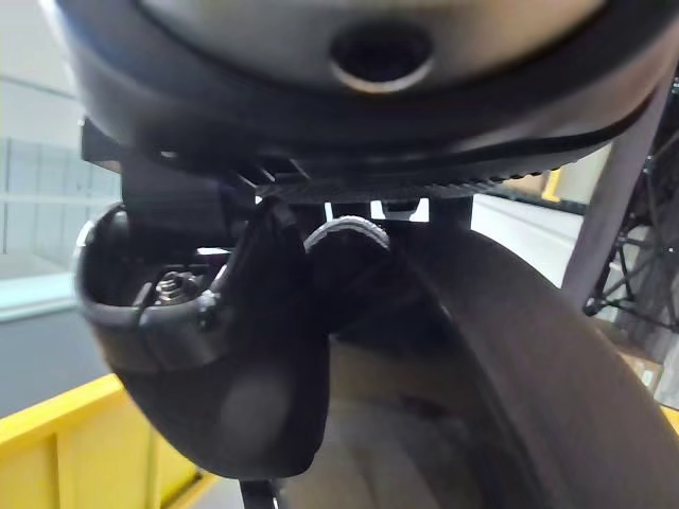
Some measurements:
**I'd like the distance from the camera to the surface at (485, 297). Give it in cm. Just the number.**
6.6

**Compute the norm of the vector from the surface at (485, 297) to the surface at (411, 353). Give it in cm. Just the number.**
1.9

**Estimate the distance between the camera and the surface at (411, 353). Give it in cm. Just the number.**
6.8

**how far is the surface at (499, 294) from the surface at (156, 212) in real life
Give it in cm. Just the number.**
7.1

